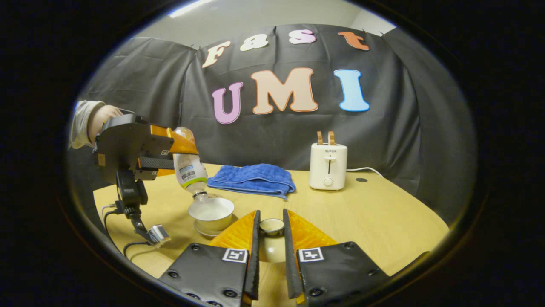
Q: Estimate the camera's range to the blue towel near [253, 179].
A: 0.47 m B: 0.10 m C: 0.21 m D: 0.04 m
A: A
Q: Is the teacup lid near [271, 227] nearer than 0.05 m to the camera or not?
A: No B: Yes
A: A
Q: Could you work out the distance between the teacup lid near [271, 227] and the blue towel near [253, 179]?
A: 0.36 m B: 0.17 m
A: A
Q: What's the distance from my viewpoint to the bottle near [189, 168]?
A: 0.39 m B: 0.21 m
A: B
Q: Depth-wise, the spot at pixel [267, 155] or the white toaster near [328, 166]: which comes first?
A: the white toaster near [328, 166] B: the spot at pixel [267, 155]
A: A
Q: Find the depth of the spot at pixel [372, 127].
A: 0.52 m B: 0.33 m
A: A
